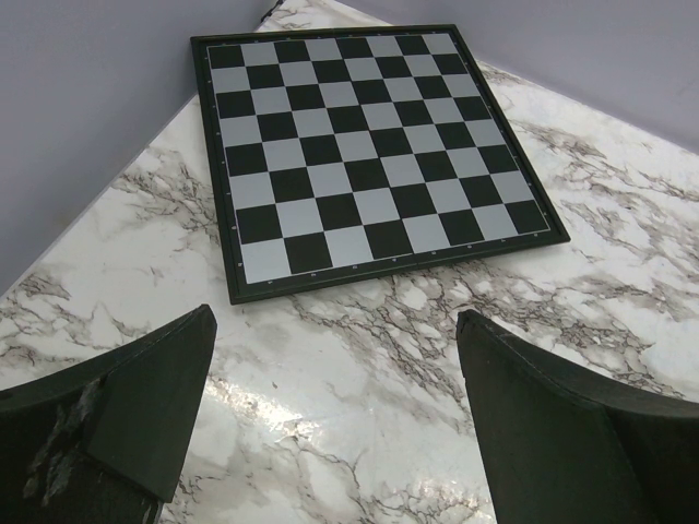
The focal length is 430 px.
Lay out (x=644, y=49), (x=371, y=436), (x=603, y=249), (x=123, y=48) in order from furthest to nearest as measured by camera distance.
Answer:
(x=644, y=49), (x=603, y=249), (x=123, y=48), (x=371, y=436)

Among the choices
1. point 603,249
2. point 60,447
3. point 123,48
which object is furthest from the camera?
point 603,249

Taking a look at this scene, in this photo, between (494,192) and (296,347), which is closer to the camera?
(296,347)

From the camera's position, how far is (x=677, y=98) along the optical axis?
0.492 meters

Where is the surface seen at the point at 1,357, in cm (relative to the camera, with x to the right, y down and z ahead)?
(-25.8, 6.7, 31.2)

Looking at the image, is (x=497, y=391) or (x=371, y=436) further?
(x=371, y=436)

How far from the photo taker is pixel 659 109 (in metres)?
0.508

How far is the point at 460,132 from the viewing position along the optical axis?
0.448 metres

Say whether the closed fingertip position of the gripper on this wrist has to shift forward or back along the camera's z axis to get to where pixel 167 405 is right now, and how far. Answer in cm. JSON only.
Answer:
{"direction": "back", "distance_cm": 3.7}

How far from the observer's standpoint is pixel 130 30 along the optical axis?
0.378 m

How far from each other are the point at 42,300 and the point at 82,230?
6.6 cm

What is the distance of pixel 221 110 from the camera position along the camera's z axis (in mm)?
419

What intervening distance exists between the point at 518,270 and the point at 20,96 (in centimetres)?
43.3

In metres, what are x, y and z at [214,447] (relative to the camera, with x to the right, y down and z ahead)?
(-0.099, 0.129, 0.305)

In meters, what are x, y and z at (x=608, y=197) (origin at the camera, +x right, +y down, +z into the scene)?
(0.282, -0.077, 0.466)

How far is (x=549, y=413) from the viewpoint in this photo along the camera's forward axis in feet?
0.266

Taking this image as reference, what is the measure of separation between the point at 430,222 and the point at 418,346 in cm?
11.4

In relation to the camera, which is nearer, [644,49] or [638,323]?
[638,323]

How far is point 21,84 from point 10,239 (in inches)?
4.83

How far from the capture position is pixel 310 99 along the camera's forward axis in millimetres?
439

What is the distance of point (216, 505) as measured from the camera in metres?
0.289

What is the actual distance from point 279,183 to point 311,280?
0.100m

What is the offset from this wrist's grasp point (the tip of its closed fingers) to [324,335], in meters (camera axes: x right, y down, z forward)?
(-0.016, 0.038, 0.204)

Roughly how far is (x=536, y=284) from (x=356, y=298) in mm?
174

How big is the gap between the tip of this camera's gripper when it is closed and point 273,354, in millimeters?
205

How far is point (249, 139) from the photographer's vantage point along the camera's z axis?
406 mm

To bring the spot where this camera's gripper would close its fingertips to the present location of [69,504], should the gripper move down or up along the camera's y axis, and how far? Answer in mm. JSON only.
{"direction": "down", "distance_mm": 23}
